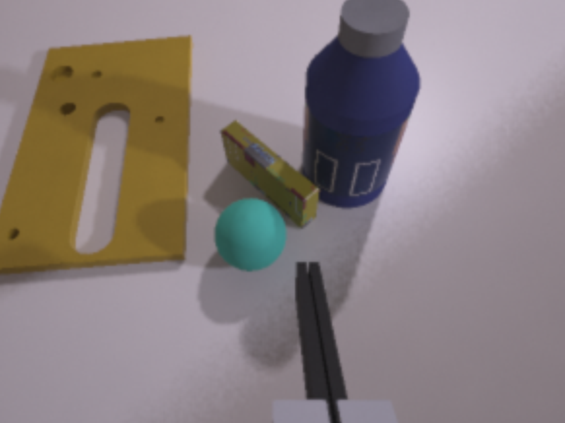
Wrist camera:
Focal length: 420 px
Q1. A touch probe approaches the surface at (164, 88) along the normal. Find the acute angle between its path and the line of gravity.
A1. 0°.

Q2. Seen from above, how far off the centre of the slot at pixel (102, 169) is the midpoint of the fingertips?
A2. 6.8 inches.

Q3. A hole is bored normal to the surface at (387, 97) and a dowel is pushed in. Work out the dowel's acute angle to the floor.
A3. 33°.

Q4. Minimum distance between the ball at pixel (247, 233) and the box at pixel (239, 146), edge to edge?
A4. 0.4 inches.

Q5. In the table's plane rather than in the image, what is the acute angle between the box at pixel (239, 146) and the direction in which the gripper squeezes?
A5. 48°.

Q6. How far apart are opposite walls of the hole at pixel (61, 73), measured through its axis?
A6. 0.8 inches.

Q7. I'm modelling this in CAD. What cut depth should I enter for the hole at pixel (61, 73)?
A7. 0.3 inches.

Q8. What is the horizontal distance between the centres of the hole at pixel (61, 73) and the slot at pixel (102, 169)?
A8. 4.5 inches.

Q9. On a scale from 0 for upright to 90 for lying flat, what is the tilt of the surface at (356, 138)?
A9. 0°.

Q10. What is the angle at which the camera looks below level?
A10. 61°.

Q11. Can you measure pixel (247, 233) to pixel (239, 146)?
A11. 2.5 inches.

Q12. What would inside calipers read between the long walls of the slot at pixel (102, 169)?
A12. 1.2 inches.

